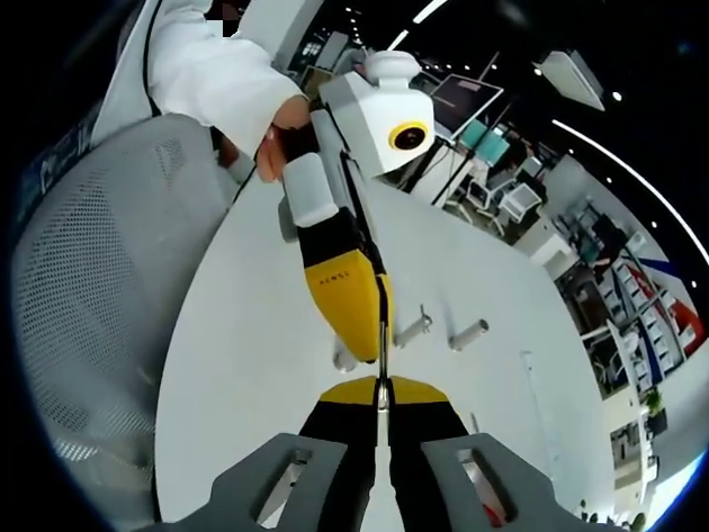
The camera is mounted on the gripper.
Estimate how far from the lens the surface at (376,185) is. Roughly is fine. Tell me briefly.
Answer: The surface at (376,185) sits 56 centimeters from the camera.
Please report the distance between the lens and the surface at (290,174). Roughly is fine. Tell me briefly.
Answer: Seen from the camera, the surface at (290,174) lies at a depth of 10 centimeters.
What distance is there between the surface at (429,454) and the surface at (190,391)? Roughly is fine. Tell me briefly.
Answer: A string stretched from the surface at (429,454) to the surface at (190,391) would measure 21 centimeters.
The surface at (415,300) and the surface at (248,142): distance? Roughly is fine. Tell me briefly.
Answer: Taking depth into account, the surface at (415,300) and the surface at (248,142) are 31 centimeters apart.
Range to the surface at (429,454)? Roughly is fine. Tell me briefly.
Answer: The depth of the surface at (429,454) is 5 centimeters.
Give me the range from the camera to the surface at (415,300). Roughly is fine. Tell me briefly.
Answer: Measured from the camera, the surface at (415,300) is 35 centimeters away.
